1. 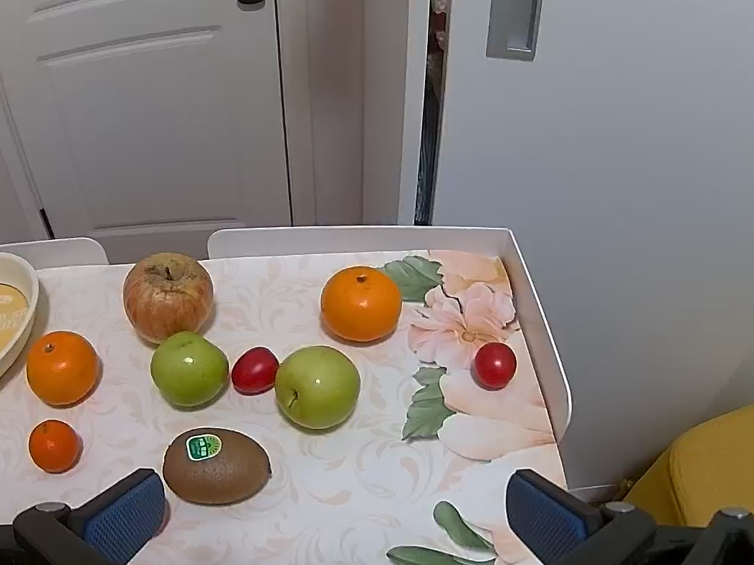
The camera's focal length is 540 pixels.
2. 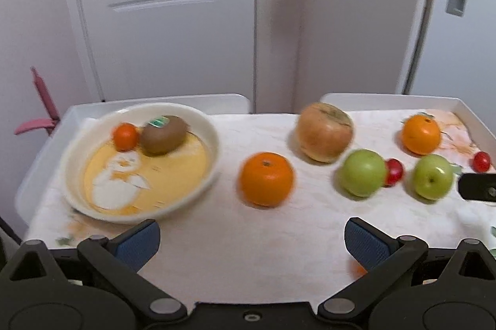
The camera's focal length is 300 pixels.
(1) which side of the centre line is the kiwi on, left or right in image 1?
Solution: left
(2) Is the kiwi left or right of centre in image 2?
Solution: left
